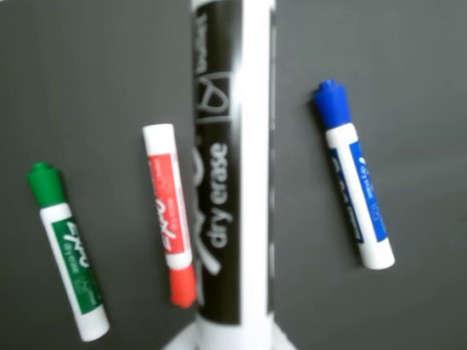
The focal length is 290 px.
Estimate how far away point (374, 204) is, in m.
0.180
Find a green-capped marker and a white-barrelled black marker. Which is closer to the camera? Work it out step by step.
Green-capped marker: pixel (69, 250), depth ≈ 19.5 cm
White-barrelled black marker: pixel (233, 183), depth ≈ 6.1 cm
Comparison: 6.1 < 19.5
Answer: white-barrelled black marker
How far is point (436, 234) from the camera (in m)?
0.199
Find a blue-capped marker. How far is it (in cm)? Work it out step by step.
Position in the image: (352, 188)
Endpoints: (325, 82), (380, 269)
Size in the image = √((380 - 325)² + (269 - 82)²) = 195 px
Real size ≈ 12.1 cm
Depth = focal length · real size / size in the image = 290 · 12.1 / 195 = 18.0 cm
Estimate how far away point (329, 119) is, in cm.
17.8
